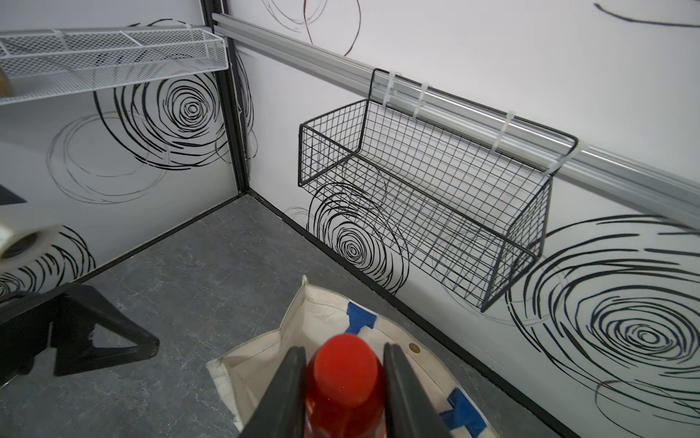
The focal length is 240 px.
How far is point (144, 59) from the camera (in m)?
0.454
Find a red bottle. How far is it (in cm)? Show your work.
Pixel: (346, 393)
Opposite edges: (306, 385), (384, 385)
Size in pixels = 384 - 306 = 78 px
True size ~ 2.5 cm
Distance from the camera = focal length * true size / size in pixels = 240 * 2.5 / 78 = 7.7 cm
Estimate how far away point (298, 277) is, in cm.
59.5
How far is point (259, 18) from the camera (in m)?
0.496
